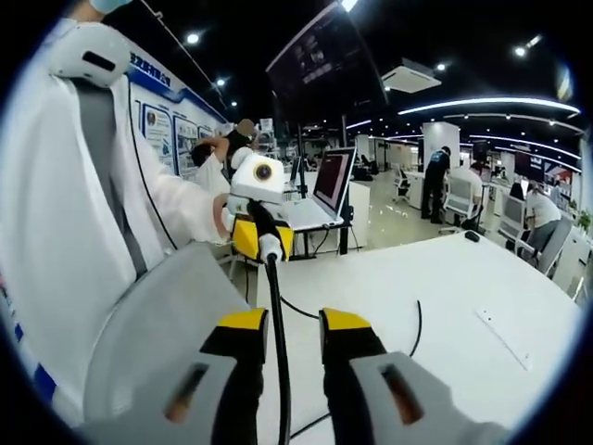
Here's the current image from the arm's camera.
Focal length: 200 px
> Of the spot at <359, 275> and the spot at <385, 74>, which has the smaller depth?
the spot at <359, 275>
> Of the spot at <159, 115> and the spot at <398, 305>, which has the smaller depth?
the spot at <398, 305>
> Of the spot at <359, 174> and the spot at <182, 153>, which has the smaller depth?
the spot at <182, 153>
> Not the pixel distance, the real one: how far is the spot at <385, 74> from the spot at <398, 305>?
3.29 m
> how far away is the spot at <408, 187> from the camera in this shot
3.88 m
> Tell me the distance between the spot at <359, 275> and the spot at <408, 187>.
4.16 m
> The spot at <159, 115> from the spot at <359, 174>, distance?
5.06 m
